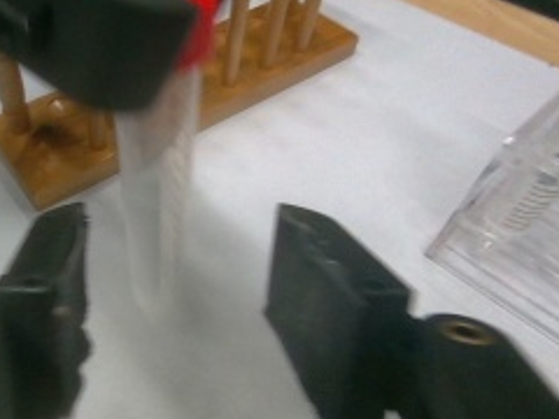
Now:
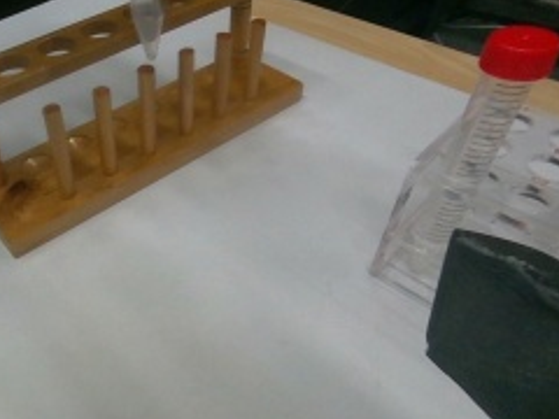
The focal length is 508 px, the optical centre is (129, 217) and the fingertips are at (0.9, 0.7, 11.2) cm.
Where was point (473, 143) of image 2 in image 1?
out of view
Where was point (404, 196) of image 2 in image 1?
[485, 175]
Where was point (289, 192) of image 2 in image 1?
[339, 157]
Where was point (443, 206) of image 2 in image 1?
[530, 190]
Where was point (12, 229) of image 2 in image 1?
[36, 179]
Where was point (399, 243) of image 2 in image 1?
[465, 225]
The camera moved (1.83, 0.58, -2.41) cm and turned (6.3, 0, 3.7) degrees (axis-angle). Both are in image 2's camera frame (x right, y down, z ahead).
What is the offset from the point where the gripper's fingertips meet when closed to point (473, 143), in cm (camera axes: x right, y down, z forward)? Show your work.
Match in image 1: out of view, so can't triangulate
Depth by eye: about 19.4 cm
Right of the camera: about 13.3 cm
Down from the camera: about -2.9 cm
From the fingertips = (right, down, depth) - fingertips = (13.3, -2.9, 19.4) - (0.9, 0.7, 11.2) = (12.4, -3.6, 8.2) cm
Would closing now pinch that exact spot? no
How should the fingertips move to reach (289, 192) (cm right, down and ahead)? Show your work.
Match in image 1: (339, 157)
Lens distortion: small
With the camera's turn undone = (339, 157) rotated by (-6.3, 0, -3.7) degrees = (335, 200)
Parallax in x = 335 - 289 = 46 px
Pixels from centre = 335 - 129 = 206 px
Depth = (focal length * move right - pixels from centre * move ahead) / parallax = (508 * 1.83 - 206 * (-2.41)) / 46 = (929.64 - (-496.46)) / 46 = 1426.1 / 46 = 31.0 cm
Right of the camera = (x - centre x) * depth / focal length = (289 - 129) * 31.0 / 508 = 9.8 cm
Down from the camera = (y - centre y) * depth / focal length = (192 - 217) * 31.0 / 508 = -1.5 cm
From the fingertips = (right, down, depth) - fingertips = (9.8, -1.5, 31.0) - (0.9, 0.7, 11.2) = (8.9, -2.2, 19.8) cm
Would closing now pinch that exact spot? no
